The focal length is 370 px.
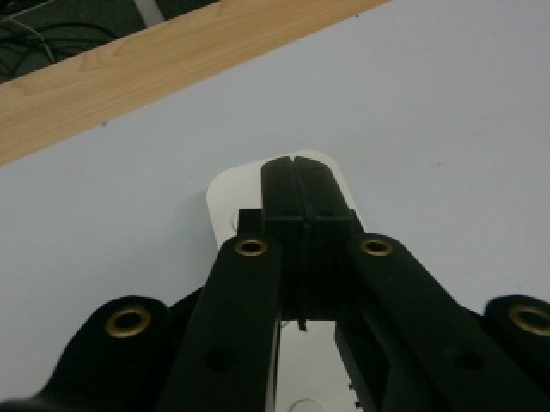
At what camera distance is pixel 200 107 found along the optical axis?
0.815 feet

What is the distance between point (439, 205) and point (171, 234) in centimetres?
15.1

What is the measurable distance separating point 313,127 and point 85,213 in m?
0.147

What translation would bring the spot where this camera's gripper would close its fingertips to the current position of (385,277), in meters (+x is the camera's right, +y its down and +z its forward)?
(0.018, 0.017, -0.040)

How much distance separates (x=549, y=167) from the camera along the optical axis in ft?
0.732

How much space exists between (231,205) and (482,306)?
13.3 cm

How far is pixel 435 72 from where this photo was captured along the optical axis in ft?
0.853

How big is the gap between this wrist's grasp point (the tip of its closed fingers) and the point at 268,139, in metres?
0.133

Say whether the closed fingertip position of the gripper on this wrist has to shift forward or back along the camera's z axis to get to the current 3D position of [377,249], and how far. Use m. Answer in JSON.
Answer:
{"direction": "back", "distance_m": 0.030}

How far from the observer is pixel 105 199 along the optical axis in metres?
0.215

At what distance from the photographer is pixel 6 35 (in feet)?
4.276

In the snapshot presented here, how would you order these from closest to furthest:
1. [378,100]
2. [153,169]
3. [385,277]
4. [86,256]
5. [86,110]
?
1. [385,277]
2. [86,256]
3. [153,169]
4. [378,100]
5. [86,110]

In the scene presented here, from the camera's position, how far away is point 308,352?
0.149m

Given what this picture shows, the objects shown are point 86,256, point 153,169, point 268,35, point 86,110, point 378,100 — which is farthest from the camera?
point 268,35

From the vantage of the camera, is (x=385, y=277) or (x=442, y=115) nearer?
(x=385, y=277)

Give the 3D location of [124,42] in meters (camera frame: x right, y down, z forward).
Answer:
(-0.126, -0.137, 0.307)

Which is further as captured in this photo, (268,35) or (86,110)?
(268,35)

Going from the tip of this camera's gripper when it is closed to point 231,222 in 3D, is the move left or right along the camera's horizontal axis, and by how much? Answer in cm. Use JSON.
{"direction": "left", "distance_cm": 2.3}

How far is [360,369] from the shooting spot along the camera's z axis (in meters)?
0.071

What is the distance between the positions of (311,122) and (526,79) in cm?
15.2

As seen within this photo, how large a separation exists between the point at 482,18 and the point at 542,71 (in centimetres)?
6.3

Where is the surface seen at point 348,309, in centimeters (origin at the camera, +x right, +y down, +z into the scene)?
(1.5, 2.1, 7.7)

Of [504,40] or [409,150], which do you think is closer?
[409,150]

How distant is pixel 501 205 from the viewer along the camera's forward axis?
0.212m

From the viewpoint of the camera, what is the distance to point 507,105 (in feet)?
0.805

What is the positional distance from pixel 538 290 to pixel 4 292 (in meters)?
0.274

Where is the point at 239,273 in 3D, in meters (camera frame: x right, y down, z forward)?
(-0.006, 0.012, 0.067)
